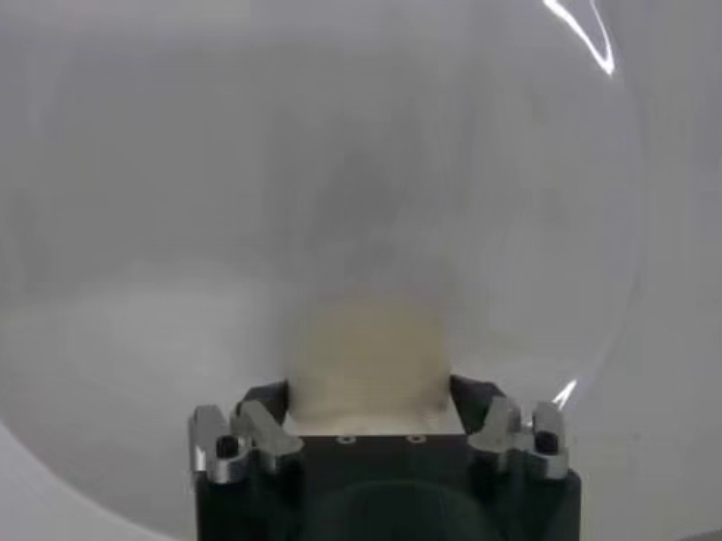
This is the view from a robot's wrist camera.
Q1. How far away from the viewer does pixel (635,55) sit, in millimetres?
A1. 261 millimetres.

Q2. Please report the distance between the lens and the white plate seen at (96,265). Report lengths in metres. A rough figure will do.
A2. 0.20 metres.

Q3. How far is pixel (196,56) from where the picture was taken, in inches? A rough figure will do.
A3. 8 inches.

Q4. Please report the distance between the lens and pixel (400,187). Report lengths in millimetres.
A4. 232 millimetres.

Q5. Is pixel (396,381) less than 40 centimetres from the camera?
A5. Yes.

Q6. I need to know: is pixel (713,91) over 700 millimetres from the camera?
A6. No.

